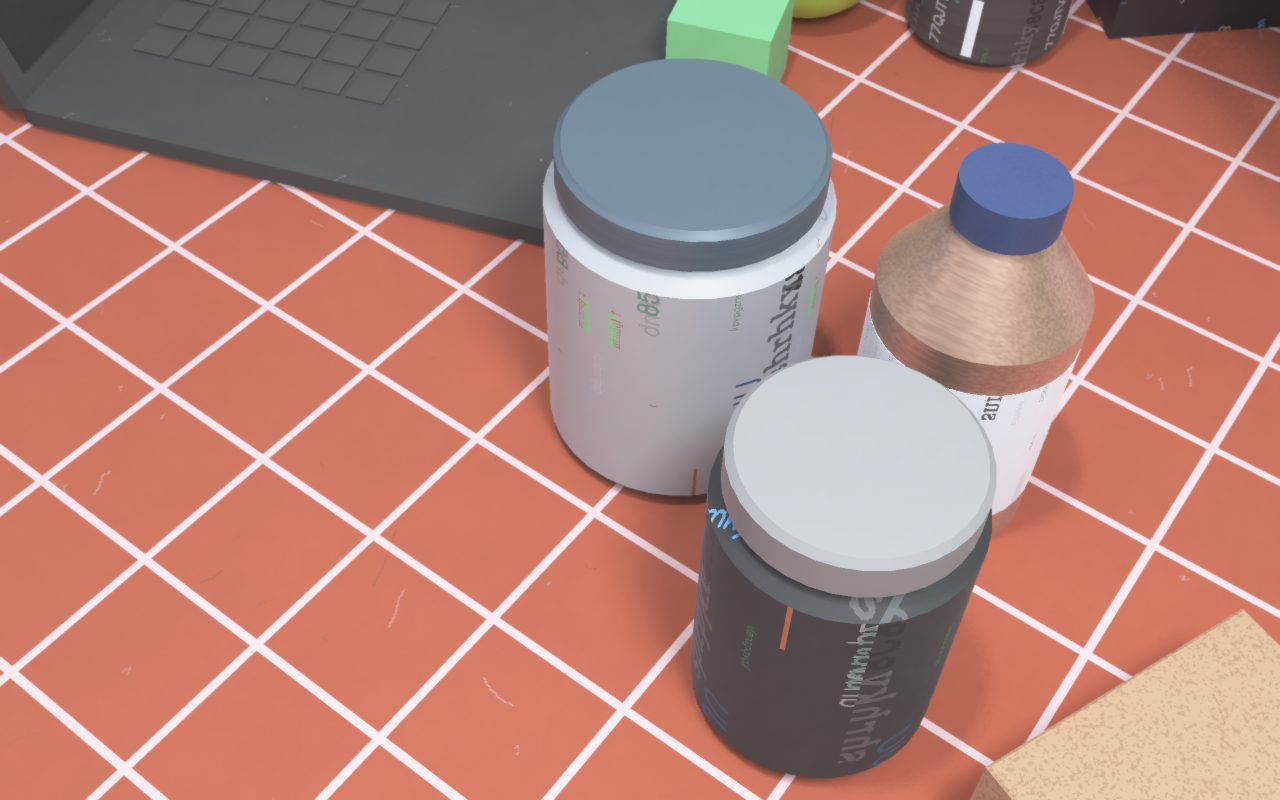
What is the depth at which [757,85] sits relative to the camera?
0.41m

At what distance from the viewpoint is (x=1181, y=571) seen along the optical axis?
44.2cm

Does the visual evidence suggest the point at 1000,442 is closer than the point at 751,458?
No

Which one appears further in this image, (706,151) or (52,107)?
(52,107)

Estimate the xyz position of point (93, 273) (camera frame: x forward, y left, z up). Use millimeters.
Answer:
(514, 200, 46)

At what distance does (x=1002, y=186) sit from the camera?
14.39 inches

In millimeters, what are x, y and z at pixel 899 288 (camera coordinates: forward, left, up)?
(388, -72, 31)

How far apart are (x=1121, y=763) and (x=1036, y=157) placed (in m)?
0.16

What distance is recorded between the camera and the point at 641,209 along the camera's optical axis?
373mm

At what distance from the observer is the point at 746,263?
0.38 metres

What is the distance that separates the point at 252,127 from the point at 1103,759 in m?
0.39

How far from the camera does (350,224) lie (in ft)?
1.75

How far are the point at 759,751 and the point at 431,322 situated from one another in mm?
201

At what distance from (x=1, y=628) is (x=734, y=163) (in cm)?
25.6

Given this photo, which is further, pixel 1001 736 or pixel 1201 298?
pixel 1201 298

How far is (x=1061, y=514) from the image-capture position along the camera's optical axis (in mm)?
455

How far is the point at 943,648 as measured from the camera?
356 millimetres
